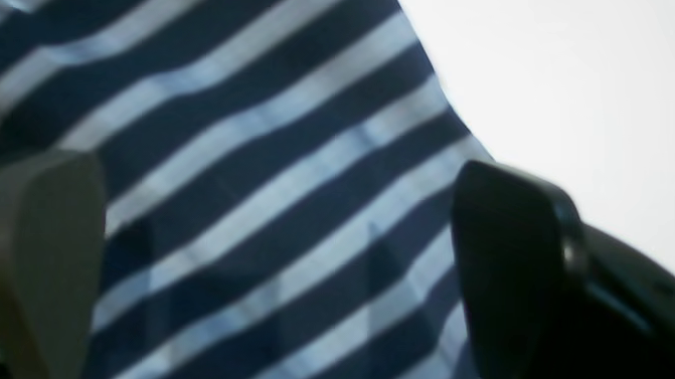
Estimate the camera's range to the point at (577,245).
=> Approximately 75 mm.
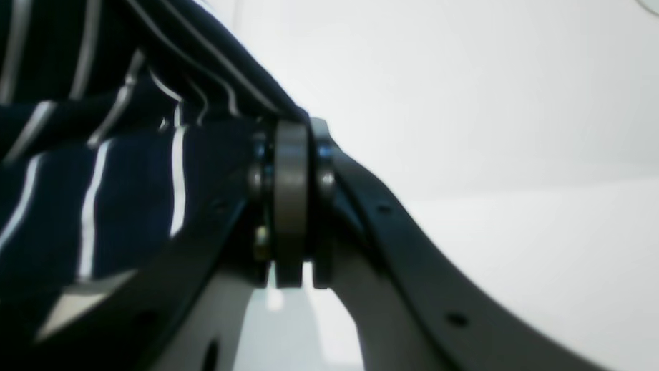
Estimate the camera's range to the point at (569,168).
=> Approximately 273 mm.
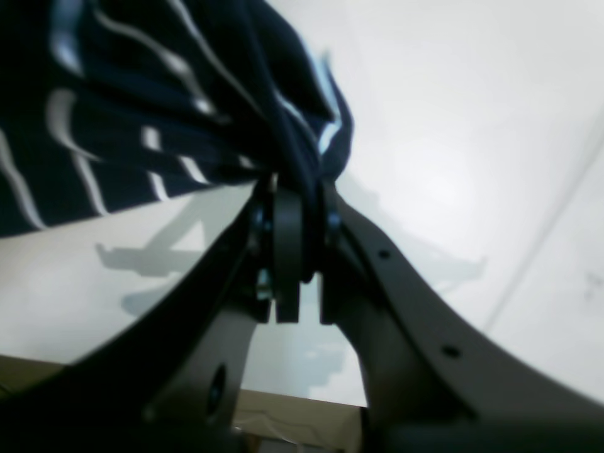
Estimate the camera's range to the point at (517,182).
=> Approximately 143 mm.
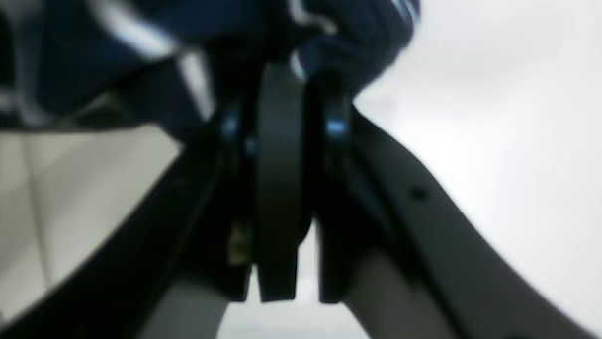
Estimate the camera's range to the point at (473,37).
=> Approximately 134 mm.
